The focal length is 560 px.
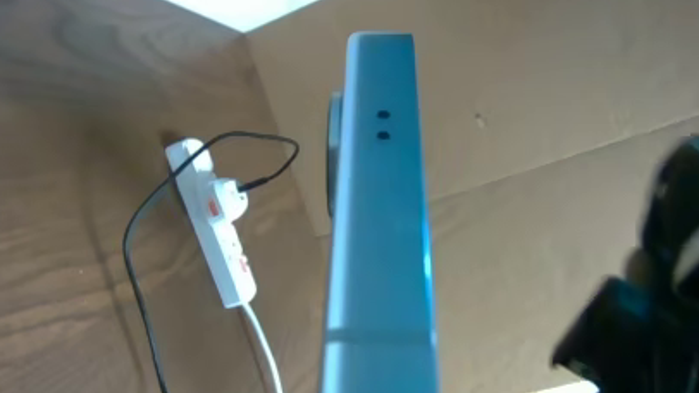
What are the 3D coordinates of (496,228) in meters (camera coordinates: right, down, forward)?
(0.272, 0.060, 1.027)

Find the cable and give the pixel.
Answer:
[147,321]

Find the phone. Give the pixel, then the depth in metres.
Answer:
(381, 243), 0.083 metres

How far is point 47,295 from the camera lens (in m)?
0.43

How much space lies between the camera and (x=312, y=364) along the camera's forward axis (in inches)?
34.81

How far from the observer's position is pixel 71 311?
1.471 feet

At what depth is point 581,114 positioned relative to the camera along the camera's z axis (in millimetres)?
960

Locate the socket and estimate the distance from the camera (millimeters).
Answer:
(217, 224), 671 millimeters

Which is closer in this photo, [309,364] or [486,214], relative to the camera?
[309,364]

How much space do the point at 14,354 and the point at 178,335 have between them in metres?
0.20

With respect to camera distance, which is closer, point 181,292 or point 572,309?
point 181,292

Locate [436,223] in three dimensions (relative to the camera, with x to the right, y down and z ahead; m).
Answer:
(0.164, 0.051, 1.052)

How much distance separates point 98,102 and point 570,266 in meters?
0.81

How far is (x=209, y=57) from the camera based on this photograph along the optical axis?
0.89 m

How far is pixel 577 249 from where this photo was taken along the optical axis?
997 millimetres

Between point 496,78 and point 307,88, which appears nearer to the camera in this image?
point 496,78

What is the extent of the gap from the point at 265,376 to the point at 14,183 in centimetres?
40.8

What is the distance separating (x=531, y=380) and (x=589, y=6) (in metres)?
0.68

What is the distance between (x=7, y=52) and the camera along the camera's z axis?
18.91 inches

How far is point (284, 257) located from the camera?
36.19 inches
